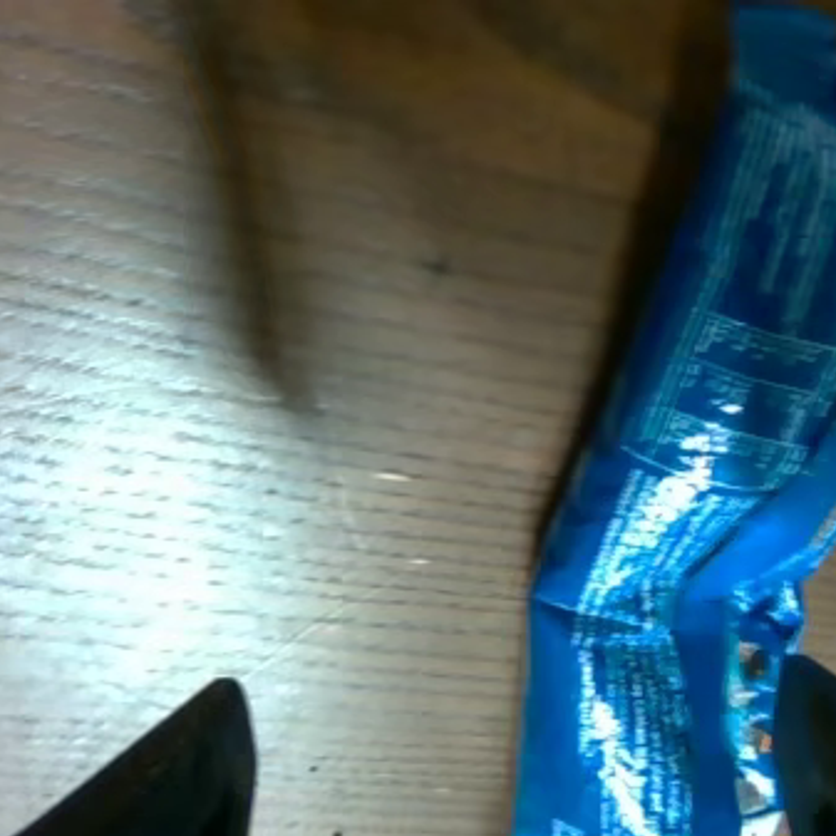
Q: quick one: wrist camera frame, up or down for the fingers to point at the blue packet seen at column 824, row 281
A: Up
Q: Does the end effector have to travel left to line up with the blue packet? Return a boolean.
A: False
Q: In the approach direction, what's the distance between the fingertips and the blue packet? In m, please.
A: 0.036 metres
